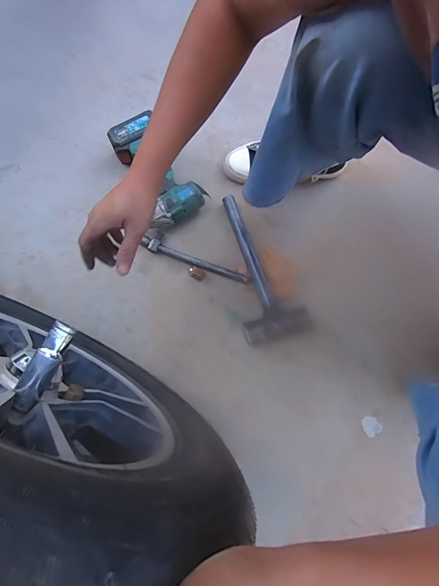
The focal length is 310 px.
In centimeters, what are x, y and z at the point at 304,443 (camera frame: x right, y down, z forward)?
(13.3, 23.9, 60.1)

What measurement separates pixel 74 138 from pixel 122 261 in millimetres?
511

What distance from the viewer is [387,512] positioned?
0.583 m

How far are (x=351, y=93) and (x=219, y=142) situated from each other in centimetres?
46.8

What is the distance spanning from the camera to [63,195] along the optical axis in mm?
651

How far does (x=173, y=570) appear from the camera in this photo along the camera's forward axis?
17.1 centimetres

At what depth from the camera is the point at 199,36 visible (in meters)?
0.304

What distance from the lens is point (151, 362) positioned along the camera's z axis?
0.586 meters

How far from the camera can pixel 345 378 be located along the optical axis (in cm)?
61.1

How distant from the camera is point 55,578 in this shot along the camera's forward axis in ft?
0.432

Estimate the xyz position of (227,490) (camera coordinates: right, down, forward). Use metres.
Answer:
(0.002, 0.145, 0.272)

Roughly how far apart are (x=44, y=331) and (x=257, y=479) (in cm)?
41.1

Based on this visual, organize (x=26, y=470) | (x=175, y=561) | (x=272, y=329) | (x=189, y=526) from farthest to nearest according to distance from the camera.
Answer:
(x=272, y=329), (x=189, y=526), (x=175, y=561), (x=26, y=470)

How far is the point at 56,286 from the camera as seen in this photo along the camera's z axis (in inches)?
24.49

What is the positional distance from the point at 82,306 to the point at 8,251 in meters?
0.209

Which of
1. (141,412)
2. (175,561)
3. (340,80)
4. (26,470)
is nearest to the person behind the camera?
(26,470)

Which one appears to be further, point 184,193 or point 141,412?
point 184,193

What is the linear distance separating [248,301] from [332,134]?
0.342 m

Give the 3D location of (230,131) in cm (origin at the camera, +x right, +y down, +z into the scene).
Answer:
(2.2, -37.8, 67.8)

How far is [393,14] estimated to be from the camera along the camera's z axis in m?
0.201

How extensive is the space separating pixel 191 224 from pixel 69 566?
0.577 meters

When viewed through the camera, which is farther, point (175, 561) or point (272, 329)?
point (272, 329)
